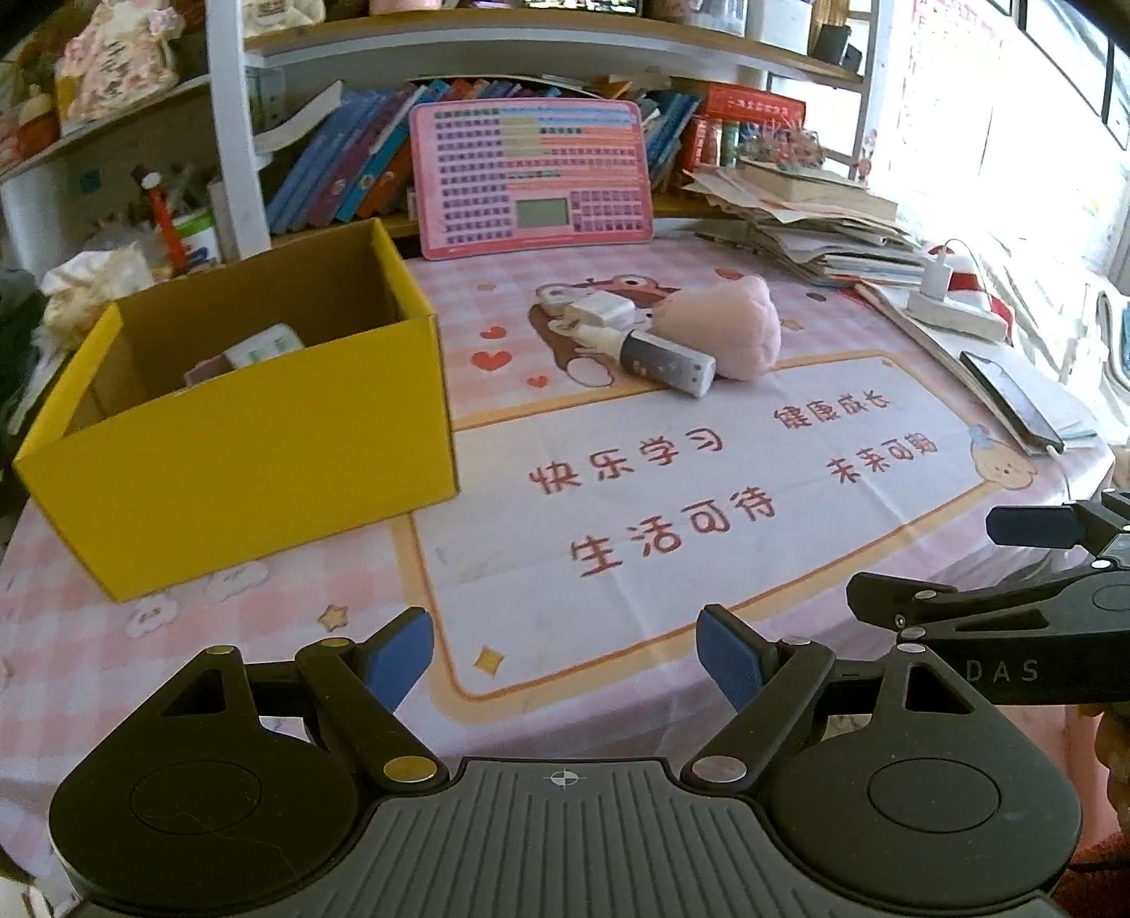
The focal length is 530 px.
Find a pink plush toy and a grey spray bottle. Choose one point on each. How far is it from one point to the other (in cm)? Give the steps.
Pink plush toy: pixel (728, 329), depth ≈ 37.8 cm
Grey spray bottle: pixel (664, 361), depth ≈ 38.7 cm
Difference in the image plane ≈ 5.5 cm
Depth difference = 38.7 - 37.8 = 0.9 cm
Distance = √(difference in the image plane² + depth difference²) = √(5.5² + 0.9²) = 5.6 cm
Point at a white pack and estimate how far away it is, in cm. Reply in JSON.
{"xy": [265, 344], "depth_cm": 28.3}
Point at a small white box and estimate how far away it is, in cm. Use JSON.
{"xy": [597, 309], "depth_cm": 44.0}
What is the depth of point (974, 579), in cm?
28.4
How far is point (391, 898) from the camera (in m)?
0.038
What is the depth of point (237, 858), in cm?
3.9
